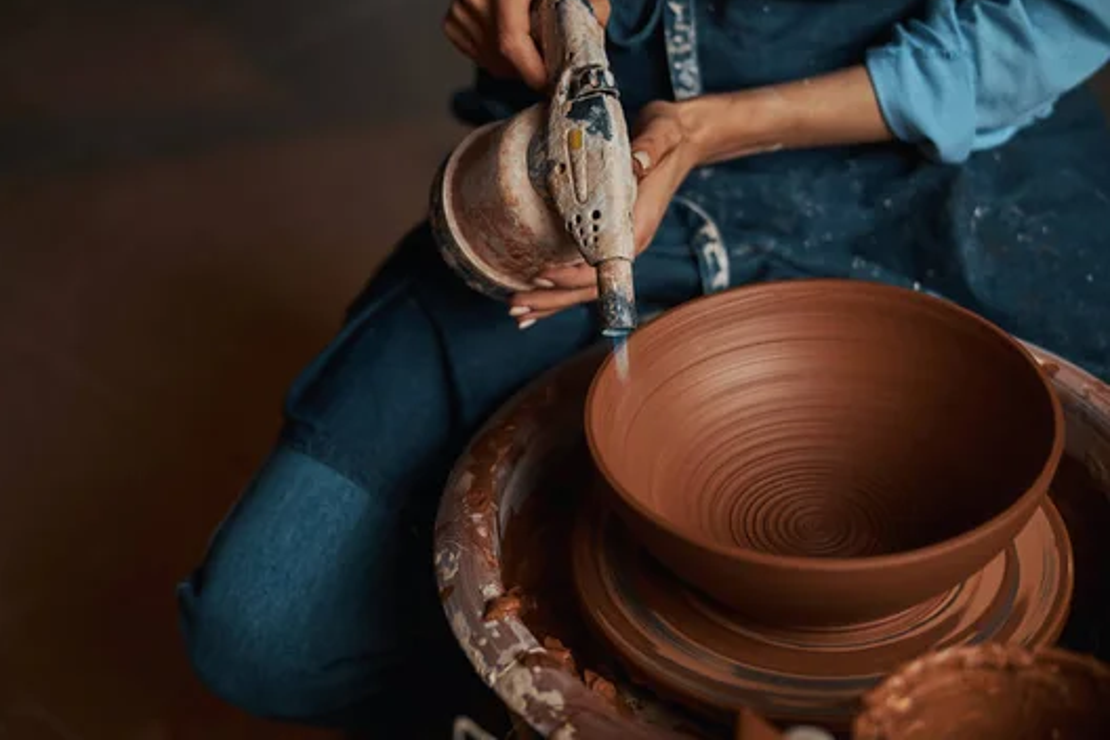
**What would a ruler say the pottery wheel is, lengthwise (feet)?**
1.0 ft or so.

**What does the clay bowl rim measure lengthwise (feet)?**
0.9 ft, roughly.

